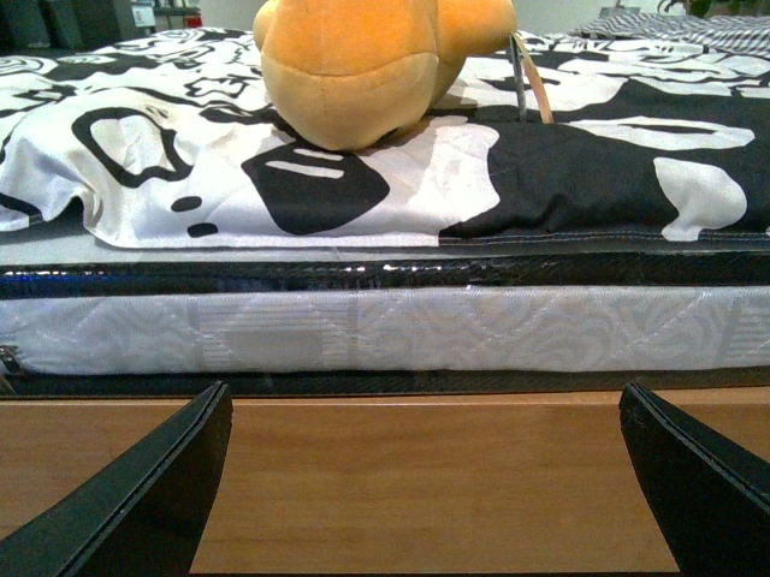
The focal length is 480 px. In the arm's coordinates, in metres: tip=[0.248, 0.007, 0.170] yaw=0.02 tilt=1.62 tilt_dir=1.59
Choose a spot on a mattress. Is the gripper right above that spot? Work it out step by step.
Mattress: at (385, 331)
Where the gripper would land: (421, 424)
Offset right in the image: about -0.010 m
Offset up in the image: about 0.139 m
Image right, in the arm's axes = (cos(yaw), sin(yaw)) = (cos(0.02), sin(0.02)) = (1.000, 0.020)
Image up, in the arm's axes = (-sin(yaw), cos(yaw)) = (-0.020, 1.000)
Move = offset right * image right + offset up * image up = -0.010 * (1.000, 0.020) + 0.139 * (-0.020, 1.000) = (-0.013, 0.139) m
New position = tip + move = (0.248, 0.007) + (-0.013, 0.139) = (0.235, 0.146) m
Length of the move = sqrt((-0.013)^2 + 0.139^2) = 0.140 m
Lined up (within 0.02 m)? 0.140 >= 0.02, so no
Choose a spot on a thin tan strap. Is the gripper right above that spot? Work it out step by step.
Thin tan strap: at (535, 84)
Where the gripper would land: (421, 424)
Offset right in the image: about 0.099 m
Offset up in the image: about 0.284 m
Image right, in the arm's axes = (cos(yaw), sin(yaw)) = (cos(0.02), sin(0.02)) = (1.000, 0.020)
Image up, in the arm's axes = (-sin(yaw), cos(yaw)) = (-0.020, 1.000)
Move = offset right * image right + offset up * image up = 0.099 * (1.000, 0.020) + 0.284 * (-0.020, 1.000) = (0.093, 0.286) m
New position = tip + move = (0.248, 0.007) + (0.093, 0.286) = (0.341, 0.293) m
Length of the move = sqrt(0.093^2 + 0.286^2) = 0.301 m
Lined up (within 0.02 m)? 0.301 >= 0.02, so no
